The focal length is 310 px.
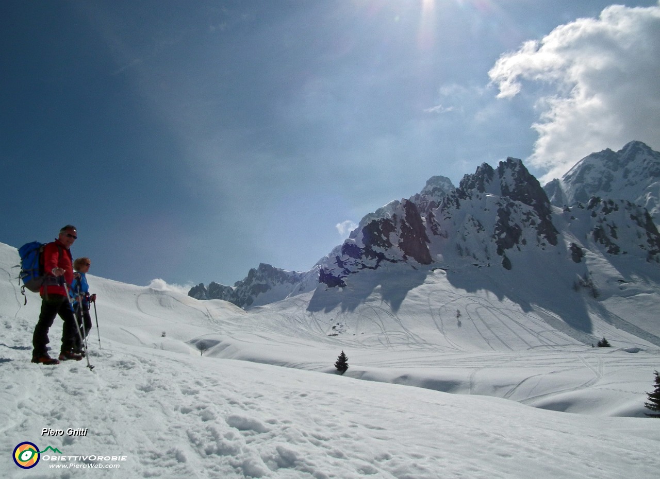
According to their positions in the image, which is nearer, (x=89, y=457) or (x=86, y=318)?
(x=89, y=457)

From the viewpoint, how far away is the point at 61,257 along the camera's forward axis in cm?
646

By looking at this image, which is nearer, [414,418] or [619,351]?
[414,418]

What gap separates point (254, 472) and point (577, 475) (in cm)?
380

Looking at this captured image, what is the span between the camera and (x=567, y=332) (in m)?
70.8

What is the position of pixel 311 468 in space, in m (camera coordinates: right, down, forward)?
(-0.19, 2.30, 3.15)

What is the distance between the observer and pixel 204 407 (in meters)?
4.65

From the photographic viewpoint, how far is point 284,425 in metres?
4.18

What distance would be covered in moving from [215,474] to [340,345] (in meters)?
55.8

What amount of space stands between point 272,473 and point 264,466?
0.11 meters

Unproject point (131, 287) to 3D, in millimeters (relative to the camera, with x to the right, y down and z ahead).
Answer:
(-34472, 8293, 54625)

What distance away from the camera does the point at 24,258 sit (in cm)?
612

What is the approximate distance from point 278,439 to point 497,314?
8288cm

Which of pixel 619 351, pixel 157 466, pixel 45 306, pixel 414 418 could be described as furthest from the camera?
pixel 619 351

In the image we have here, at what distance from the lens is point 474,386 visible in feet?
79.7

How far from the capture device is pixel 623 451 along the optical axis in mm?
5023

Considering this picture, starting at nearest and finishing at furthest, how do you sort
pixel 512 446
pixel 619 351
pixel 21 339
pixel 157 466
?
pixel 157 466
pixel 512 446
pixel 21 339
pixel 619 351

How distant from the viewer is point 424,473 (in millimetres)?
3242

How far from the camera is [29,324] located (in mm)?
9641

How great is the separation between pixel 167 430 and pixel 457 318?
75094 mm

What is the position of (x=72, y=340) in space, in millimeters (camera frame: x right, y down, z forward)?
(-5342, 2101, 6516)

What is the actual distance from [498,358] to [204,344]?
36145 mm
